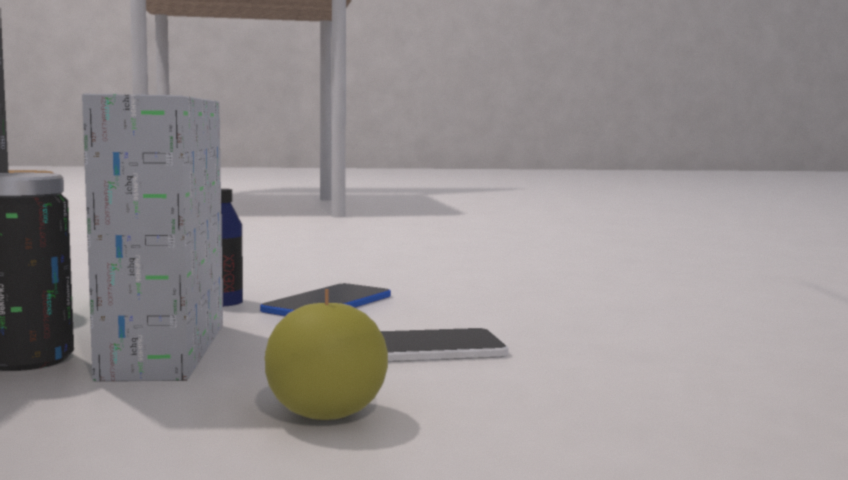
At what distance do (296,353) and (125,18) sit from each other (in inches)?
125.03

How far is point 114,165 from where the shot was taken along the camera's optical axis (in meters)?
0.614

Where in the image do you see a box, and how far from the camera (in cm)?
[152, 233], 62.3 cm

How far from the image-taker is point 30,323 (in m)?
0.652

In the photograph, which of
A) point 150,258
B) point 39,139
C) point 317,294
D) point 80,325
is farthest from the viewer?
point 39,139

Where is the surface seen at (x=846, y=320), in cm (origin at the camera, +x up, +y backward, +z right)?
(-8.2, -87.9, 43.0)

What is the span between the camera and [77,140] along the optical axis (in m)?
3.395

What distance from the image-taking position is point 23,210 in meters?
0.639

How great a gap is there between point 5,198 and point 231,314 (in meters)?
0.272

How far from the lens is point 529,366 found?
27.28 inches

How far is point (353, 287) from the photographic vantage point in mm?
968

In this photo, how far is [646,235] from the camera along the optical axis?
1.537 m

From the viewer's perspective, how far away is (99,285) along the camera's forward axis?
625 mm

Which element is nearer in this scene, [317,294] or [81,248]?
[317,294]

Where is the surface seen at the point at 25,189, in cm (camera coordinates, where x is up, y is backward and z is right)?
(3.7, -64.1, -29.6)

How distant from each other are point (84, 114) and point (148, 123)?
0.044 meters

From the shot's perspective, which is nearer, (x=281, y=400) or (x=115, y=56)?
(x=281, y=400)

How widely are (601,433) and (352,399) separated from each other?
158 millimetres
